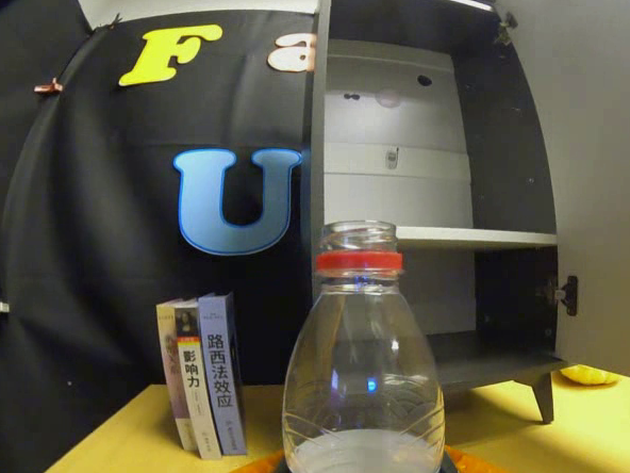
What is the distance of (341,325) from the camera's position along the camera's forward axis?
104 millimetres

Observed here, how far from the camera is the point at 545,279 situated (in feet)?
1.394

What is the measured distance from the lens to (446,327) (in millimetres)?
616

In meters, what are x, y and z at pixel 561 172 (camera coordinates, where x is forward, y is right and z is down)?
(0.396, 0.349, -0.126)

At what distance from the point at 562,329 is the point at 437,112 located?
59.6 centimetres

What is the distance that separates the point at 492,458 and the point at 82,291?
0.922 m

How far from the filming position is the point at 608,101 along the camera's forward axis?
286 millimetres

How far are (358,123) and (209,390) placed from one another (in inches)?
24.65

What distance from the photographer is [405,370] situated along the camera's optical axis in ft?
0.313

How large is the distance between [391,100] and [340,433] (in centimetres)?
76.9

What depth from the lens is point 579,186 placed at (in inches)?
14.18

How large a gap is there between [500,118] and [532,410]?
2.066ft

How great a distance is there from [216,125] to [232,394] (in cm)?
72.5

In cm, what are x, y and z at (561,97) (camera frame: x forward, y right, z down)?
(37.7, 35.3, -26.5)

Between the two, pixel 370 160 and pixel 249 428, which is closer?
pixel 249 428

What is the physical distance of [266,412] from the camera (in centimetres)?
54.2

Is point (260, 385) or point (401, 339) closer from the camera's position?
point (401, 339)

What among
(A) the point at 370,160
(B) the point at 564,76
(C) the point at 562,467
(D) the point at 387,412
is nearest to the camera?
(D) the point at 387,412

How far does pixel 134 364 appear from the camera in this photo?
0.692 metres

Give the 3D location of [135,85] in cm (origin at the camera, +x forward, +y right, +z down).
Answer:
(80.5, -53.4, -52.2)

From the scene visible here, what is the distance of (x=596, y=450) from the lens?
0.255 m

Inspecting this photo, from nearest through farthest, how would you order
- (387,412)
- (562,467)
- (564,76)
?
(387,412) → (562,467) → (564,76)

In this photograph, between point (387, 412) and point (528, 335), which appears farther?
point (528, 335)
